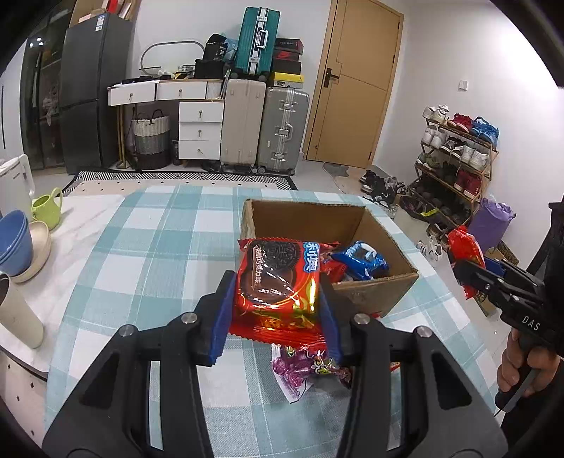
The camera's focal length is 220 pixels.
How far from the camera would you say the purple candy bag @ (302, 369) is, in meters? The distance between the lens and the purple candy bag @ (302, 369) is 0.219 m.
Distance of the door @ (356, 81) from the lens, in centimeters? The door @ (356, 81) lies at roughly 232.1 cm from the camera.
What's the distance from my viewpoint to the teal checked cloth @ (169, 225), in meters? Seen from the camera, the teal checked cloth @ (169, 225) lies at a depth of 0.472 m.
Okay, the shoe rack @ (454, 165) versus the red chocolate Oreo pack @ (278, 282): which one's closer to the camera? Looking at the shoe rack @ (454, 165) and the red chocolate Oreo pack @ (278, 282), the camera sits closer to the red chocolate Oreo pack.
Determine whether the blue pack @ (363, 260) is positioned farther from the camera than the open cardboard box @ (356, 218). Nope
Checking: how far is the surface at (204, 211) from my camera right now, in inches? The surface at (204, 211) appears at a camera distance of 21.6 in.
